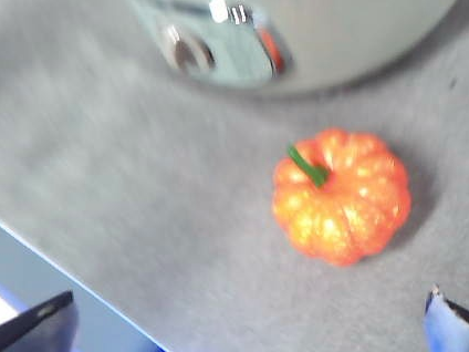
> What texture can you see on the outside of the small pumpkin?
Rounded, shiny ribs
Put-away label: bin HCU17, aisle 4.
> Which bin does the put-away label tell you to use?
Bin HCU17
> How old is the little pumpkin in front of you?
I can't tell its age from a photo.
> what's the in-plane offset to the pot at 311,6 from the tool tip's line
right 31mm / up 77mm
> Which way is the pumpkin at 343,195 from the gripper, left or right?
right
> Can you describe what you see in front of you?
A small, shiny orange pumpkin with a green stem sits on a grey surface. Above it is part of a large, rounded, pale grey object with a light panel on its side. A blue area shows past the edge of the surface at the lower left, and dark gripper tips show at the lower corners.
